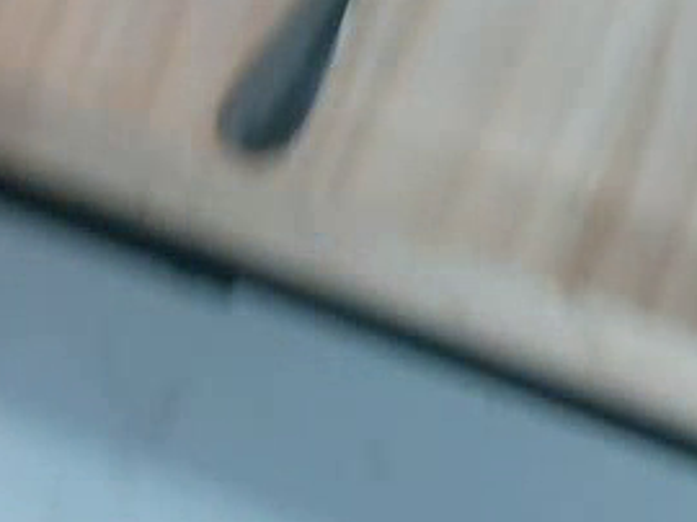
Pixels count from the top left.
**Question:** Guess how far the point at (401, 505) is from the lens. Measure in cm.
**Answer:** About 39.8 cm from the camera.

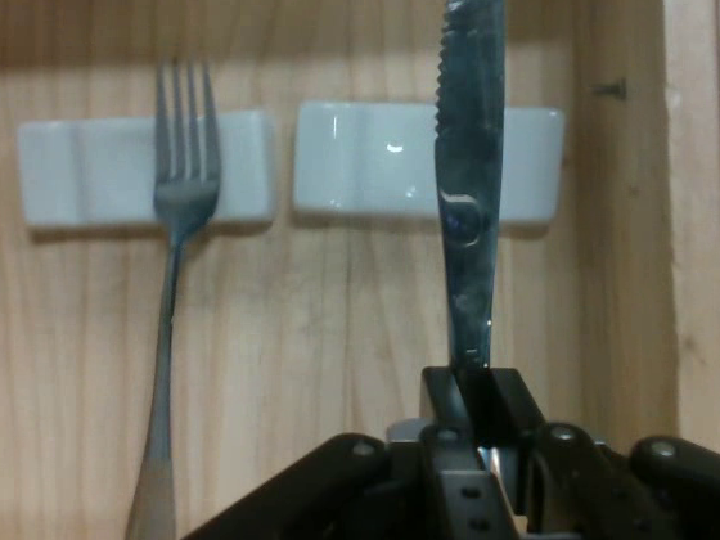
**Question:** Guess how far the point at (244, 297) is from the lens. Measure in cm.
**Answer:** About 33.5 cm from the camera.

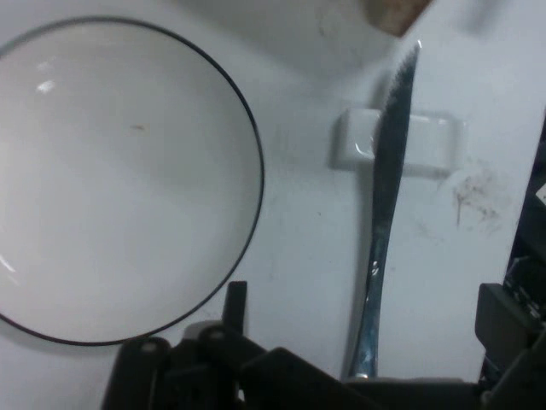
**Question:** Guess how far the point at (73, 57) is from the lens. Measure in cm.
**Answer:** About 30.2 cm from the camera.

